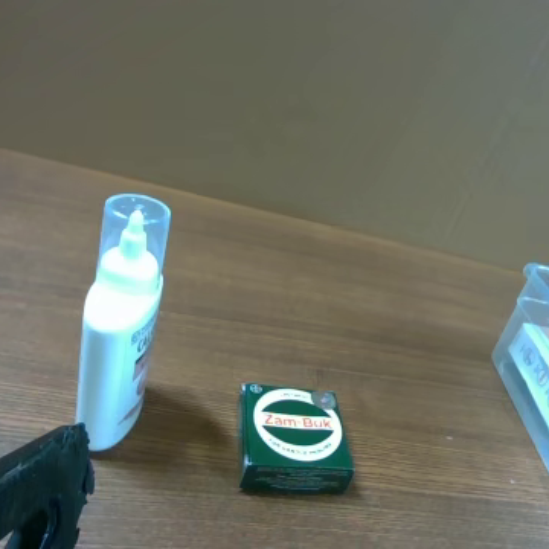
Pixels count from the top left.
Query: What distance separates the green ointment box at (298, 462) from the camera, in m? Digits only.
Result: 0.278
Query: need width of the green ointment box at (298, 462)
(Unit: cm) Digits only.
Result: 6.2
